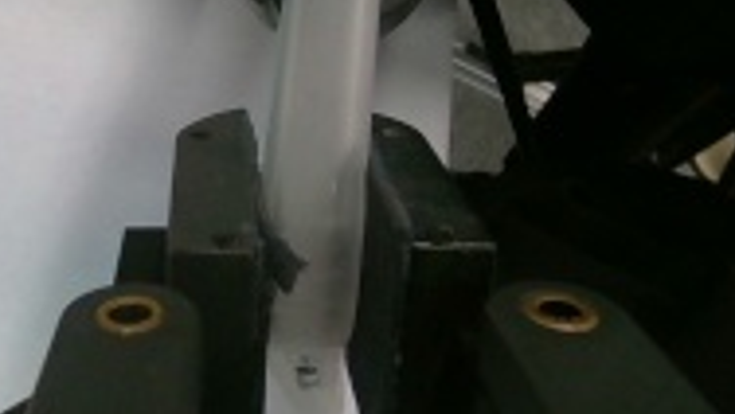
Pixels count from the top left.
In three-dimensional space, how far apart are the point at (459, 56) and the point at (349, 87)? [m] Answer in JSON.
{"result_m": 0.299}
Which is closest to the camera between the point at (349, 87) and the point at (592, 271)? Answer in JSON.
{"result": "point at (349, 87)"}
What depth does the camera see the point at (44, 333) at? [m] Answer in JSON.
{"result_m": 0.214}
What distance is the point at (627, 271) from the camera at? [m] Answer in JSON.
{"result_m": 0.311}
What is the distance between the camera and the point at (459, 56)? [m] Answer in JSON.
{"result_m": 0.387}
